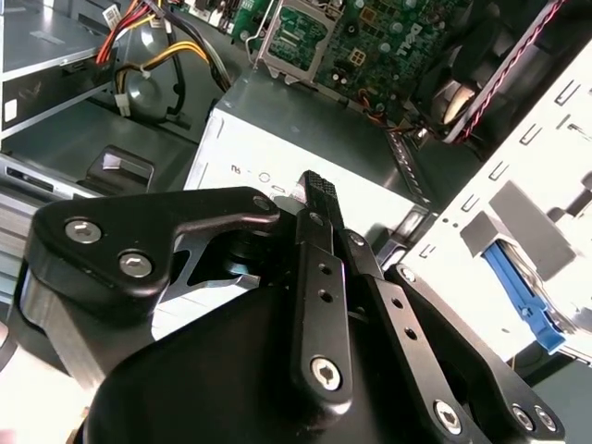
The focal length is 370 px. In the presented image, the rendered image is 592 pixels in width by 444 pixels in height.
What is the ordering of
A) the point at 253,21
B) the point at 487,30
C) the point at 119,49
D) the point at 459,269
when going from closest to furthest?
the point at 487,30, the point at 253,21, the point at 119,49, the point at 459,269

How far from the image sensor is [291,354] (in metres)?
0.064

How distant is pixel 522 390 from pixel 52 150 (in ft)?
1.010

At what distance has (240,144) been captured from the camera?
0.670ft

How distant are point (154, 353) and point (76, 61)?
0.273 m

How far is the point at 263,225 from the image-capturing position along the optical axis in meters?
0.108

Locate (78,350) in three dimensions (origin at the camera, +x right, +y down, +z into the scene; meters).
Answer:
(-0.040, 0.024, 0.067)

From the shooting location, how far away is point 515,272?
33.3 cm

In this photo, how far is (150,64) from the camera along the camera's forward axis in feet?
0.879

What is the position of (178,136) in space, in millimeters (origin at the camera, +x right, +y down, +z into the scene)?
(-113, -82, 358)

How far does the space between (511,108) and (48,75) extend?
0.276 meters

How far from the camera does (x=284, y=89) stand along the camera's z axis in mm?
283

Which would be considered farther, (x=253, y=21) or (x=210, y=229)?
(x=253, y=21)

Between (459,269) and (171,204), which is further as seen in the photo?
(459,269)

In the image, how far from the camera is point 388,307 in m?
0.089

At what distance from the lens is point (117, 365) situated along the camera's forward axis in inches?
2.44

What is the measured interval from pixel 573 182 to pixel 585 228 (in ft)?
0.183

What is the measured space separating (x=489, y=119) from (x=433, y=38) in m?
0.140

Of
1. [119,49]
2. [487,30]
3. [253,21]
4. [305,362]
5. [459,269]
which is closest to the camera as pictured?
[305,362]

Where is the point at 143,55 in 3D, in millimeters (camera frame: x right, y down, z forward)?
(-133, -146, 320)

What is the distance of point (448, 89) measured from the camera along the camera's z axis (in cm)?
24.3

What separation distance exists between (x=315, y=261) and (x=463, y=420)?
4.5 centimetres

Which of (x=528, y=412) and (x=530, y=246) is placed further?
(x=530, y=246)
